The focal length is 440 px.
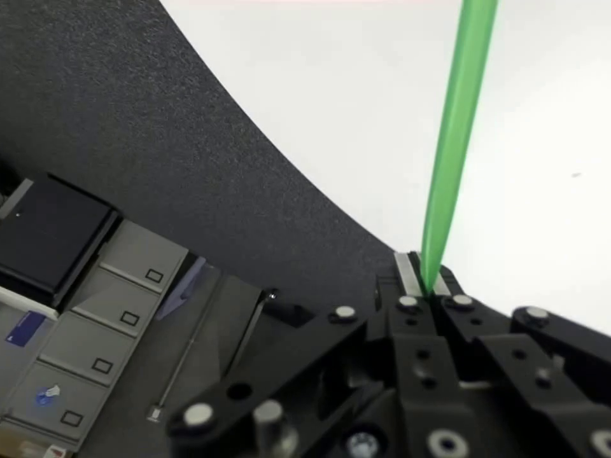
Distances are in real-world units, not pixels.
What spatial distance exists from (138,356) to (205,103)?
197.3cm

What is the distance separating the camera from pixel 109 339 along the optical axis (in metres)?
2.749

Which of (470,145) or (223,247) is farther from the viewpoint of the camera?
(223,247)

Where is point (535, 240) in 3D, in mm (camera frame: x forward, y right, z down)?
(387, 209, 11)

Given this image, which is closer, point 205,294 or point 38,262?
point 38,262

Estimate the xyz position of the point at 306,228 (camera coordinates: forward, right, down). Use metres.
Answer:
(2.174, 0.007, -0.002)

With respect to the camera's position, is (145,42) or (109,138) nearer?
(145,42)

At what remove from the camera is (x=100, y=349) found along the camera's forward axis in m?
2.718

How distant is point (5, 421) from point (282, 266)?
1.711 metres

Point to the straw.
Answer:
(459, 121)

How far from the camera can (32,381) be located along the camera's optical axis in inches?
99.73

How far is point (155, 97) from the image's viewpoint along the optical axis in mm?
1693

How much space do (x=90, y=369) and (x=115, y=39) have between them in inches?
78.43

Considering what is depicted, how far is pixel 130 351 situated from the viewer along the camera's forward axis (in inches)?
109.33

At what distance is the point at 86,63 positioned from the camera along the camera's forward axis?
166.5 cm

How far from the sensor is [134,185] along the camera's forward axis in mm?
2459

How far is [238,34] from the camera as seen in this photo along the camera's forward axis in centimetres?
31.2

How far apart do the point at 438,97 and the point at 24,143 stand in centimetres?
277.3
